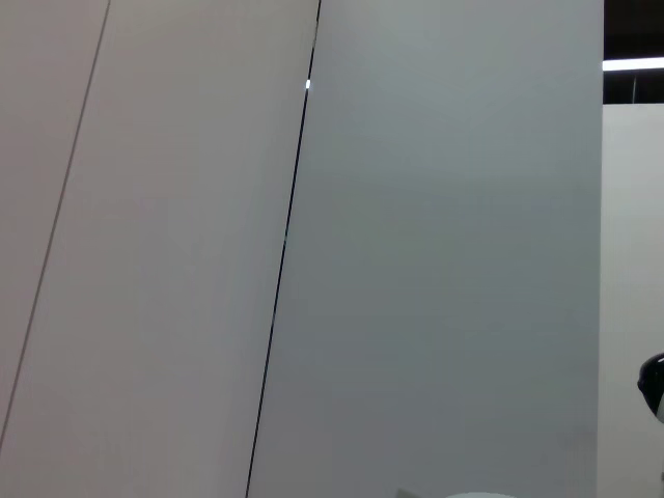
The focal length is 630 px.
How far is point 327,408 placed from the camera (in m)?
0.765

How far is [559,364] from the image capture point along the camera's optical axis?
71.5 cm

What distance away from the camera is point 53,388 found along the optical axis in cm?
46.4

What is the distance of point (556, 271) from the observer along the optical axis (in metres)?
0.745

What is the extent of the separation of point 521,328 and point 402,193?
0.741ft

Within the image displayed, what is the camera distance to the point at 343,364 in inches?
30.51

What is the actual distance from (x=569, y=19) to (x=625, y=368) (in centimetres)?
189.2

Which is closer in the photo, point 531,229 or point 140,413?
point 140,413

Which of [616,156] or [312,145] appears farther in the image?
[616,156]

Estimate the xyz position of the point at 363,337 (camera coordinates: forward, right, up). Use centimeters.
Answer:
(77.8, 4.7, -10.6)

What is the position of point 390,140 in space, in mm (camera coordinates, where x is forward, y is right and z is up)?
(852, 88, 150)

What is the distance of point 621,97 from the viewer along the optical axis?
11.862 feet

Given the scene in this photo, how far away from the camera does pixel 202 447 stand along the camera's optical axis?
66.0cm

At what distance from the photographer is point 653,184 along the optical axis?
2582 mm

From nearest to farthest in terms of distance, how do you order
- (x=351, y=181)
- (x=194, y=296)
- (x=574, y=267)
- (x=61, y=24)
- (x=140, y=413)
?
1. (x=61, y=24)
2. (x=140, y=413)
3. (x=194, y=296)
4. (x=574, y=267)
5. (x=351, y=181)

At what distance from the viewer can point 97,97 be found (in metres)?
0.502

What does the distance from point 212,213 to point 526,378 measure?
396mm

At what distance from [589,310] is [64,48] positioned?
0.595 meters

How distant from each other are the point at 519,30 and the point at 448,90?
0.123 m

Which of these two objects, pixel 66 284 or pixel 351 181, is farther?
pixel 351 181

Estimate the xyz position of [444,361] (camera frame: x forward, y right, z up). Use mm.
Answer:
(746, 141, -130)

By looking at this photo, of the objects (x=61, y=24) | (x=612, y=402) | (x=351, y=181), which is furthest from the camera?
(x=612, y=402)

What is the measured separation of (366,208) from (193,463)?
380 mm
